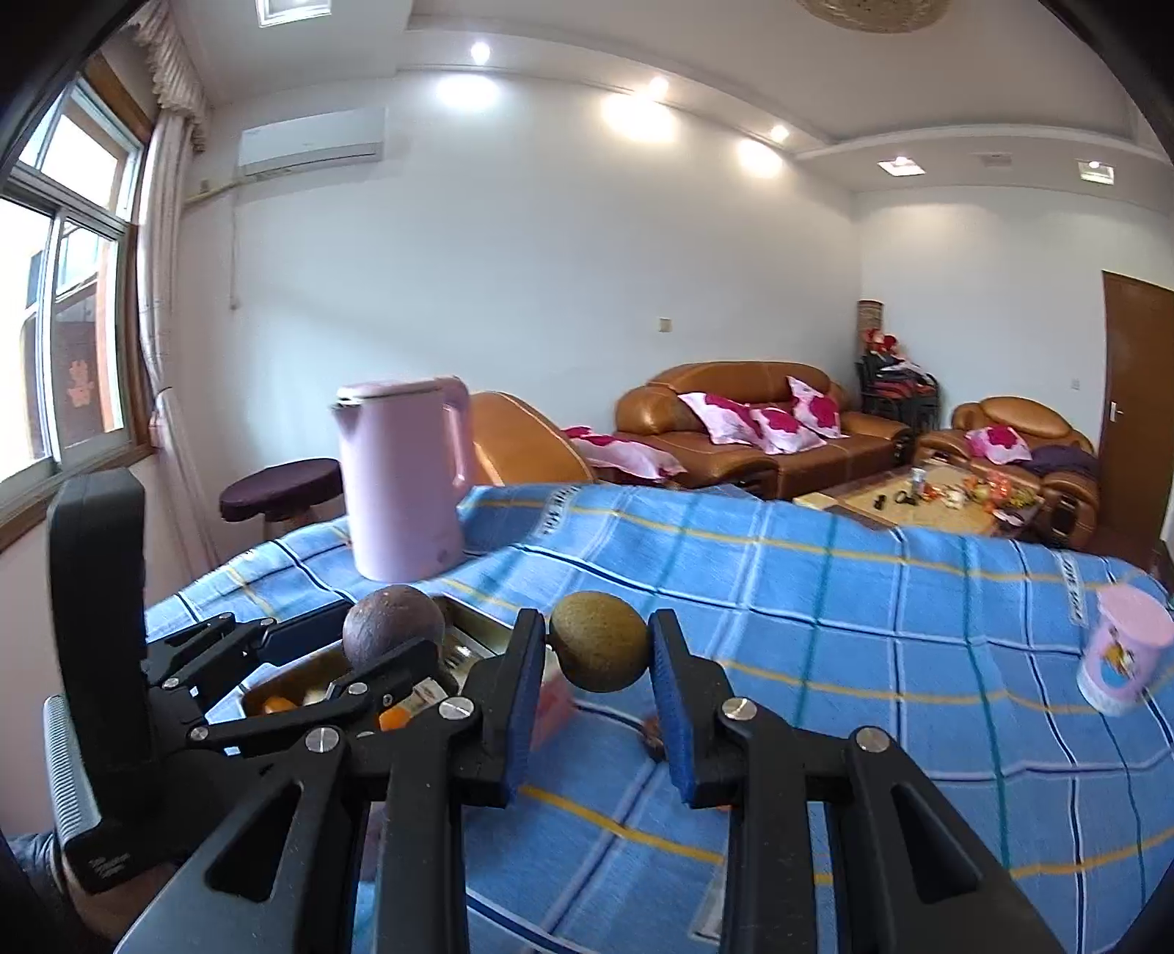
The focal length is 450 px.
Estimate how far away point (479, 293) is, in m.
2.15
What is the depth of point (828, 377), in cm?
319.2
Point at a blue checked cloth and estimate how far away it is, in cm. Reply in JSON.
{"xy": [943, 641], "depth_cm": 29.6}
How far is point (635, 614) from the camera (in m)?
0.11
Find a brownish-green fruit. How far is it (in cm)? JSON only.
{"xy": [601, 643], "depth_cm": 10.6}
